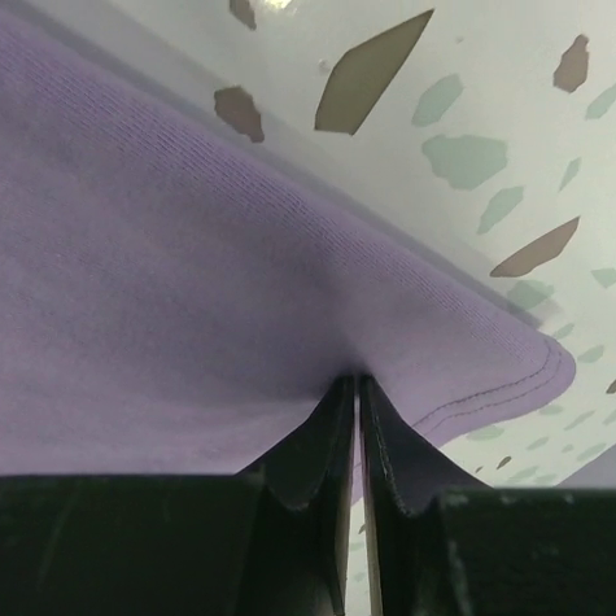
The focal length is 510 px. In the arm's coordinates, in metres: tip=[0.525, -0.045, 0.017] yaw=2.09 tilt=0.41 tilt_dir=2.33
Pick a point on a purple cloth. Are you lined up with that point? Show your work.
Purple cloth: pixel (129, 285)
Where the gripper would land: (352, 376)
Error right in the image ≈ -0.048 m
Error up in the image ≈ 0.049 m
Image right, in the arm's axes = (cos(yaw), sin(yaw)) = (cos(2.09), sin(2.09)) = (-0.496, 0.868)
Image up, in the arm's axes = (-sin(yaw), cos(yaw)) = (-0.868, -0.496)
Move = error right · image right + error up · image up = -0.048 · (-0.496, 0.868) + 0.049 · (-0.868, -0.496) = (-0.019, -0.066) m
New position = tip + move = (0.525, -0.045) + (-0.019, -0.066) = (0.506, -0.111) m
Distance to move = √((-0.019)² + (-0.066)²) = 0.069 m
Lined up (within 0.02 m)? 0.069 ≥ 0.02, so no
